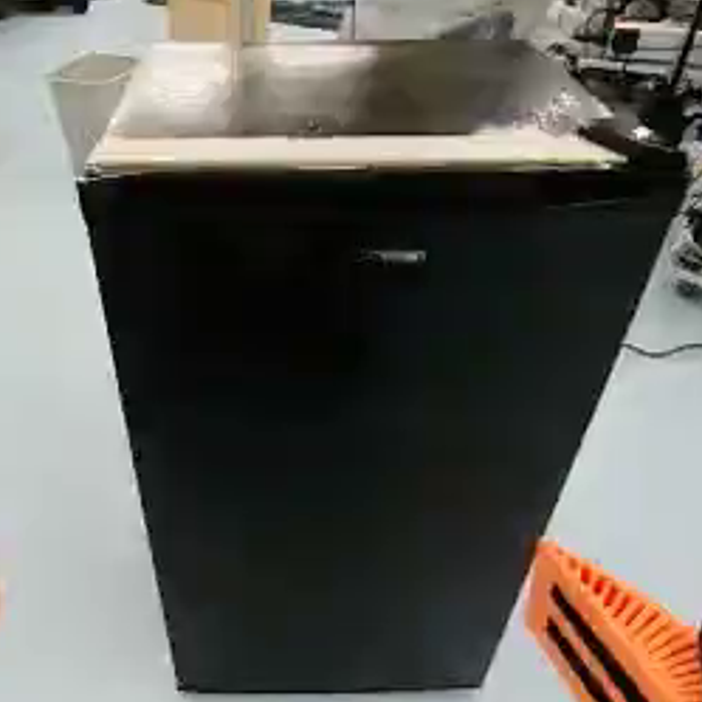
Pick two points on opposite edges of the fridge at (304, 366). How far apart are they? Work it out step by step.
Physical size ≈ 46.6 cm
Edge pixels: (114, 366), (613, 366)
Size in the image = 613 − 114 = 499 px
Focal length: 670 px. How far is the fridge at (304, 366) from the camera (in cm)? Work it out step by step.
Depth = focal length × physical size ÷ size in the image = 670 × 46.6 ÷ 499 = 62.6 cm
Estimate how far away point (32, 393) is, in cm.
156.8
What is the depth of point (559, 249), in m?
0.548
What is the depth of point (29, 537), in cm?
125.0
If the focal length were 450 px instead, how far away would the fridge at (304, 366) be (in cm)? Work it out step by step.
Depth = focal length × physical size ÷ size in the image = 450 × 46.6 ÷ 499 = 42.0 cm
